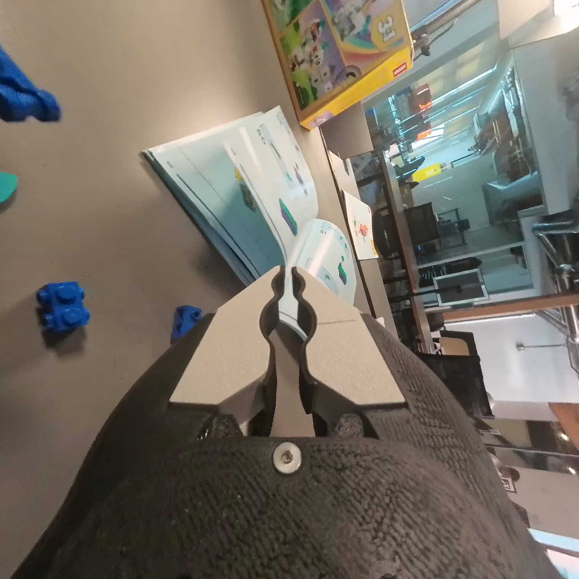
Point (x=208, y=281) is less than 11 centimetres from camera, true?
No
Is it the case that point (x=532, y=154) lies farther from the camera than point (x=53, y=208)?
Yes
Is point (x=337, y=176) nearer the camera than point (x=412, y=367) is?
No
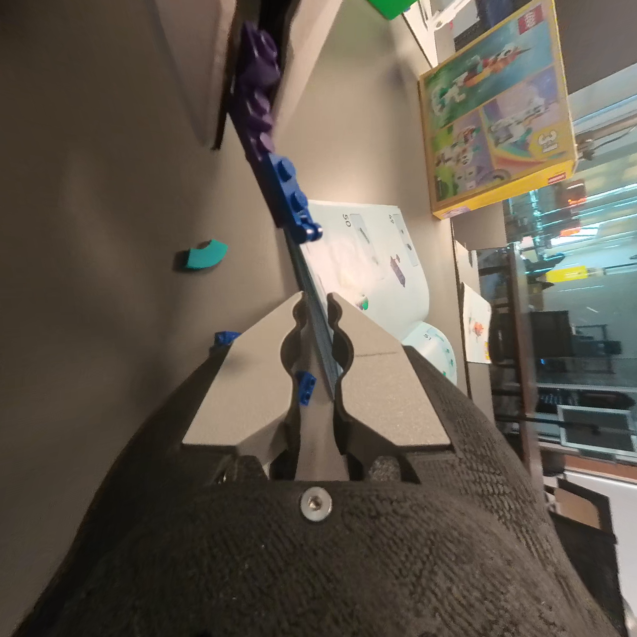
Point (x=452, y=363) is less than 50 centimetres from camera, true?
Yes
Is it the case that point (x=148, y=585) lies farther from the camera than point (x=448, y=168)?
No
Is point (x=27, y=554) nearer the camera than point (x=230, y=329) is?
Yes
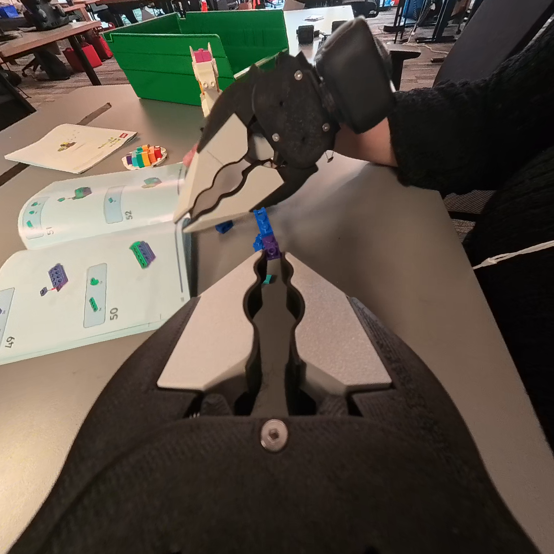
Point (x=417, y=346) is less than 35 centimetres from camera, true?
Yes
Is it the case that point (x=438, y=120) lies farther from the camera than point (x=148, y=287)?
Yes
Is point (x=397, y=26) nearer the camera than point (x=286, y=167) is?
No
